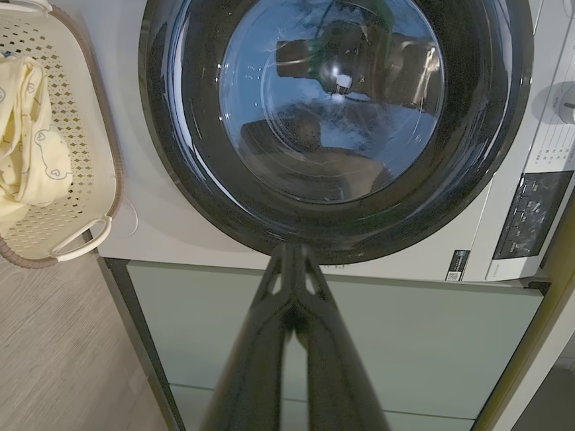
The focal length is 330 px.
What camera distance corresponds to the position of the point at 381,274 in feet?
1.820

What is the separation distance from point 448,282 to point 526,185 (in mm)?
196

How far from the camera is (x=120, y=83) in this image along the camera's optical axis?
469 mm

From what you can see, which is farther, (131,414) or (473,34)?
(131,414)

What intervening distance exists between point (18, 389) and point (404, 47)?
0.780 m

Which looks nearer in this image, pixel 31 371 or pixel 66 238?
pixel 66 238

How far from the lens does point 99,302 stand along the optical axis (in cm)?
71.1

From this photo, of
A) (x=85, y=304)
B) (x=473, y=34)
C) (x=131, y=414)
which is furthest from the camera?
(x=131, y=414)

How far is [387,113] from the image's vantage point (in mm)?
441

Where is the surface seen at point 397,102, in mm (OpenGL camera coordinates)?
(149, 153, -432)

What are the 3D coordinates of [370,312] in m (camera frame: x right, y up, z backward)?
(0.155, -0.181, -0.606)

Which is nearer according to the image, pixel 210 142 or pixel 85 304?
pixel 210 142

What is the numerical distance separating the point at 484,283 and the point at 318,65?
444mm

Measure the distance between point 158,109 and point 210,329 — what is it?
1.582 feet

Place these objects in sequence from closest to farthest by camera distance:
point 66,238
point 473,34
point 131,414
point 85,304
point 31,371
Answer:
point 473,34 → point 66,238 → point 31,371 → point 85,304 → point 131,414

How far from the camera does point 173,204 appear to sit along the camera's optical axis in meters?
0.561

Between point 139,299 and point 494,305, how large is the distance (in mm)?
698

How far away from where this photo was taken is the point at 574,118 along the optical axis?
0.378m

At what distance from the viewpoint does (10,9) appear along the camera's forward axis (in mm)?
342

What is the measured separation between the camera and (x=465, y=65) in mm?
374

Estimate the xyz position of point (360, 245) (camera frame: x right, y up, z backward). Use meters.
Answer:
(0.111, -0.046, -0.491)

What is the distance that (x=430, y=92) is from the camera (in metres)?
0.413

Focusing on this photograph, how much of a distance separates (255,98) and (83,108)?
0.261m
